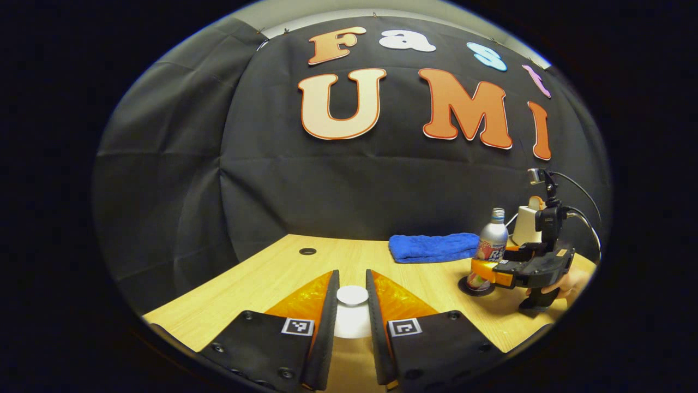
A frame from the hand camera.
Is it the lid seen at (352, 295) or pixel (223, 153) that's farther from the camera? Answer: pixel (223, 153)
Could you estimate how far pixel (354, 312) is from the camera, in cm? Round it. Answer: 9 centimeters
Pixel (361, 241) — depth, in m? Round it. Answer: 0.64 meters
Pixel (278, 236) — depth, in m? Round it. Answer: 0.69 meters
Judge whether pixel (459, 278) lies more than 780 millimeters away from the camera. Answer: no
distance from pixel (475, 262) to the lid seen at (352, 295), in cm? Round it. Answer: 30 centimeters
